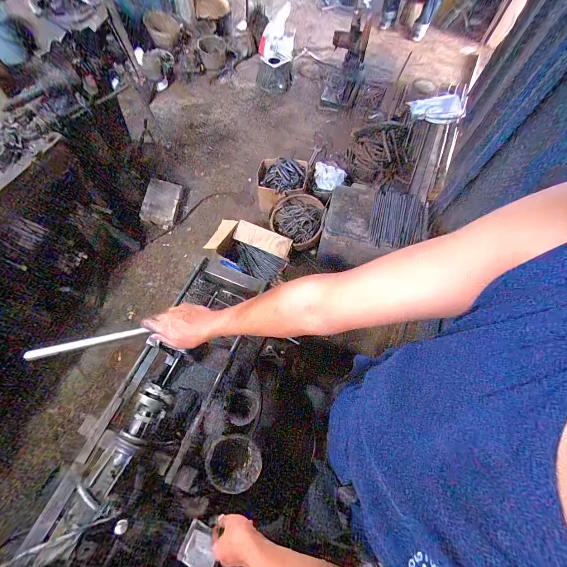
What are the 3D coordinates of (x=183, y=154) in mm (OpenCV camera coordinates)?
(-661, -856, 1816)

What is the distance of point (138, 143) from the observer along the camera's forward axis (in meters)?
1.598

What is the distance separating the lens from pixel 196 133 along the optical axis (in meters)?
2.102

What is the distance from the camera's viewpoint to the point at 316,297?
362 mm

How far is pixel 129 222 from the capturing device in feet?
5.063

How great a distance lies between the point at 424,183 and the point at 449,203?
31.05 inches

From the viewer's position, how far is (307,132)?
6.718 ft

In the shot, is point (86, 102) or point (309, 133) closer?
point (86, 102)

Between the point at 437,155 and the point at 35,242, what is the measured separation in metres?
2.589

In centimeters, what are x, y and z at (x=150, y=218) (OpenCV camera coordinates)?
(-79.3, -38.8, 163.7)

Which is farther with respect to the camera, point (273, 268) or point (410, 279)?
point (273, 268)

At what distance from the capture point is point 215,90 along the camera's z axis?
2.401m

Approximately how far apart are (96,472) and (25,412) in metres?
0.972

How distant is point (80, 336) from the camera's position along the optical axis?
1.272 m

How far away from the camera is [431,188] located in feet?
6.380

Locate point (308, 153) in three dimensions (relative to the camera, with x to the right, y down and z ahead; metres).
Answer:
(0.202, -1.041, 2.191)

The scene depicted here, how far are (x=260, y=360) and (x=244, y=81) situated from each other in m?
2.595

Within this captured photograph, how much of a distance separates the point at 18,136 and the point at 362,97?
230.0 centimetres

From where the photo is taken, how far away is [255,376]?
2.351 feet

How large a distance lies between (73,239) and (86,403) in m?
0.766

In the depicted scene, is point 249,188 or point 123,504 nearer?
point 123,504

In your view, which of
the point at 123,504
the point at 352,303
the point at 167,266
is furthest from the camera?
the point at 167,266

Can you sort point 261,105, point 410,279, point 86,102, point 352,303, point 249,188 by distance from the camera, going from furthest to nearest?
point 261,105 > point 249,188 > point 86,102 > point 352,303 > point 410,279
